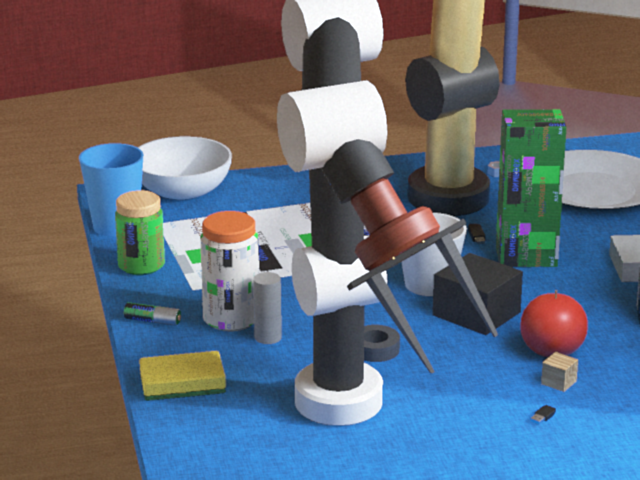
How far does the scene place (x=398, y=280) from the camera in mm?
2286

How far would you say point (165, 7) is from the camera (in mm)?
4901

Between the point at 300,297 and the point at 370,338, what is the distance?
21.7cm

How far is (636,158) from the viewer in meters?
2.590

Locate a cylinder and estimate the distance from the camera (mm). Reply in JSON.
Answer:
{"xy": [267, 307], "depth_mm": 2112}

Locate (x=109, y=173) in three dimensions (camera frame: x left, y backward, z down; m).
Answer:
(0.286, -2.351, -0.090)

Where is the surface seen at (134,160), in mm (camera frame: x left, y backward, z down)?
(260, -2419, -111)

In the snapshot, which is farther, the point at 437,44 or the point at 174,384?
the point at 437,44

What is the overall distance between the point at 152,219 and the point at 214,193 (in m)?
0.278

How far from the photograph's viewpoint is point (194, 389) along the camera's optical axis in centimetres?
202.0

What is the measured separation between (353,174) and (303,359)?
505mm

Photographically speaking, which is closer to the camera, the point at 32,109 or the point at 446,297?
the point at 446,297

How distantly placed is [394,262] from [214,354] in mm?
474

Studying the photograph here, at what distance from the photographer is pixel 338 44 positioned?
1.743 meters

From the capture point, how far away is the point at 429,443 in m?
1.933

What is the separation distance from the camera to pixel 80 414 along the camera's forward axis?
131.50 inches

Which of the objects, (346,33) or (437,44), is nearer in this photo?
(346,33)

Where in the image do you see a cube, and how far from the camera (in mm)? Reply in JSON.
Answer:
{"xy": [559, 371], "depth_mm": 2023}

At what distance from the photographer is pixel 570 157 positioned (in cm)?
260.7
